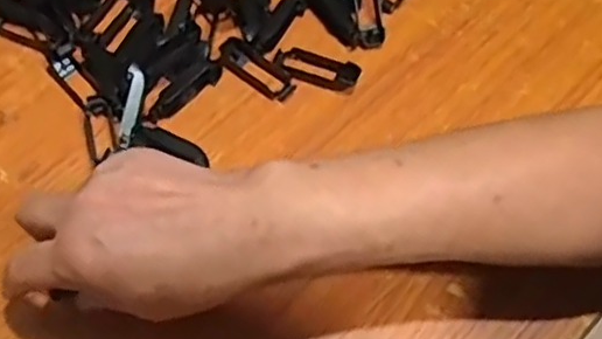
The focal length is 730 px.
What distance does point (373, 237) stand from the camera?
0.32m

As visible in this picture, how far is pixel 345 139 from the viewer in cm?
45.9

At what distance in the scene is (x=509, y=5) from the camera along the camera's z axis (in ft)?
1.68

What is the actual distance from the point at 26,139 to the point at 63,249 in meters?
0.16

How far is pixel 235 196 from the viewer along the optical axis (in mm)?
323

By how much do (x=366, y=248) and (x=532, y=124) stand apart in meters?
0.10

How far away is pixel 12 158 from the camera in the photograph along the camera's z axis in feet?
1.46

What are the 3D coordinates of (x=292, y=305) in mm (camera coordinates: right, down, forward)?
(-5, 75, 401)

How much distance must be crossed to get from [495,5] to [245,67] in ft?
0.57

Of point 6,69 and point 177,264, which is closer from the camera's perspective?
point 177,264

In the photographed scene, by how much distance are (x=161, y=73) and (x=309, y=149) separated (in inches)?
4.37

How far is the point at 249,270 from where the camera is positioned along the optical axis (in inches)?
12.38

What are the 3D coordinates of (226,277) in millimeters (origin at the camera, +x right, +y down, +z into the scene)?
(-33, 47, 315)

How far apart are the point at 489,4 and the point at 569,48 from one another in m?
0.06

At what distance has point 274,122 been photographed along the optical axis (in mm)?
459

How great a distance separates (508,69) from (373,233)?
20.9 centimetres

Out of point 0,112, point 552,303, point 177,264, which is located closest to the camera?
point 177,264

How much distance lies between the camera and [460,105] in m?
0.47

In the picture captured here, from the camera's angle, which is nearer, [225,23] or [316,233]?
[316,233]

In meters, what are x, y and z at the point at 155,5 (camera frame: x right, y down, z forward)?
(-0.100, -0.112, 0.495)

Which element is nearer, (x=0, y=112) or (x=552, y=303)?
(x=552, y=303)

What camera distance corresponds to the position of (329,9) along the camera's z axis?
1.599ft

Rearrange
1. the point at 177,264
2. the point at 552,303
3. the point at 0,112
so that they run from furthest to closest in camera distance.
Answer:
the point at 0,112, the point at 552,303, the point at 177,264
